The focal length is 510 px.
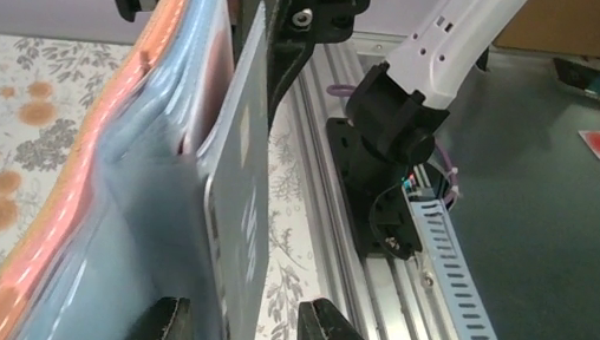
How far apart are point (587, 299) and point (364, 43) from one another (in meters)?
0.46

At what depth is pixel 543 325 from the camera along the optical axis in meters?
0.54

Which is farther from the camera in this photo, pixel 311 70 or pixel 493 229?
pixel 311 70

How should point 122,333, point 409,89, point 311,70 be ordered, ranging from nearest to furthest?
point 122,333, point 409,89, point 311,70

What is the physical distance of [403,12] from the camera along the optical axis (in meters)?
0.82

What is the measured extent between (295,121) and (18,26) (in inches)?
16.37

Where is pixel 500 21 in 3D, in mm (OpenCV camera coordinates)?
(168, -126, 449)

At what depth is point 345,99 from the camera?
710mm

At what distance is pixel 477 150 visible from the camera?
0.70 m

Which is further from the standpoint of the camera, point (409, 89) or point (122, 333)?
point (409, 89)

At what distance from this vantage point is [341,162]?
61.2 centimetres

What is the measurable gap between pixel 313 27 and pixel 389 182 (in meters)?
0.40

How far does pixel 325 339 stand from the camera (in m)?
0.08

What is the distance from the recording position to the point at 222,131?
0.08 meters

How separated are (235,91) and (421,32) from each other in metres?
0.42

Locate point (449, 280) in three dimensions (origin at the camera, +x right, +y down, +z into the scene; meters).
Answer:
(0.150, 0.112, 0.548)

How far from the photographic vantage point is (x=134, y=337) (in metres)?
0.07

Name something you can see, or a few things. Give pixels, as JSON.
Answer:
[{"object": "dark card", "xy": [242, 216]}]
